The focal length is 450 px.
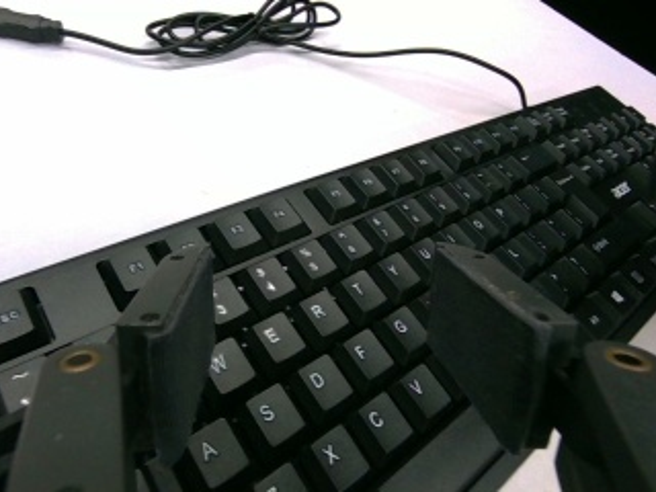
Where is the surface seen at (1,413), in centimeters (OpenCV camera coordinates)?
(-8.1, 4.1, 10.2)

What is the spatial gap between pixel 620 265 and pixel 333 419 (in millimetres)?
177

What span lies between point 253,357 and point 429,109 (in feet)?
0.729

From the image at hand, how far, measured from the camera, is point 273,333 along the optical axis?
139 mm

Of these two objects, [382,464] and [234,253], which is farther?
[234,253]

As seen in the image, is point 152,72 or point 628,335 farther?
point 152,72

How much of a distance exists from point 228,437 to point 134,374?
0.060 meters

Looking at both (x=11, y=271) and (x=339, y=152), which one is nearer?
(x=11, y=271)

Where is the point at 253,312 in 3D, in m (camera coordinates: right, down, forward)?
(-0.024, 0.021, 0.142)

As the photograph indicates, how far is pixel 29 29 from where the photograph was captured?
209mm

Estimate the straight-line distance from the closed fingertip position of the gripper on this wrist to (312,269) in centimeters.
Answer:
4.4

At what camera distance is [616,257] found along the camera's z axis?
0.227 m

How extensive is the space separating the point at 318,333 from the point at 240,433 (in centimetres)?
3.9

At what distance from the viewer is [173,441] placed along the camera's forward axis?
0.239ft

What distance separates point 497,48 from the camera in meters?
0.392

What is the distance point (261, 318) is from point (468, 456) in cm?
7.6

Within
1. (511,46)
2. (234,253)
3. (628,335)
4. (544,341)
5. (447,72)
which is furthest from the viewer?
(511,46)

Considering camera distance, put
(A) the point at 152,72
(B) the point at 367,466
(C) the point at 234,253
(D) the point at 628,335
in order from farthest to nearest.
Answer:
(A) the point at 152,72, (D) the point at 628,335, (C) the point at 234,253, (B) the point at 367,466

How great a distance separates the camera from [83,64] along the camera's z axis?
217 mm

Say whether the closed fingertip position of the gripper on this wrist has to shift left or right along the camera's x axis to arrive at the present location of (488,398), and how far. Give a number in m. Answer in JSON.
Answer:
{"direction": "right", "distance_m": 0.031}

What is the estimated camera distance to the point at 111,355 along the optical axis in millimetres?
64

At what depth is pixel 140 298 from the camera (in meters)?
0.076

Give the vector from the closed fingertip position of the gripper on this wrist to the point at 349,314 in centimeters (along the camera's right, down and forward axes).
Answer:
(0.8, 1.6, 4.3)

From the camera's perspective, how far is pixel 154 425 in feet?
0.219

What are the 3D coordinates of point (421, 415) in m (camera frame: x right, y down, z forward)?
(0.029, 0.053, 0.141)

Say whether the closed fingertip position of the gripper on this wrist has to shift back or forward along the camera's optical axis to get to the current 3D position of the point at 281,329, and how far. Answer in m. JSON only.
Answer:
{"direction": "forward", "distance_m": 0.027}

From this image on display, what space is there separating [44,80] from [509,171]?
0.775 feet
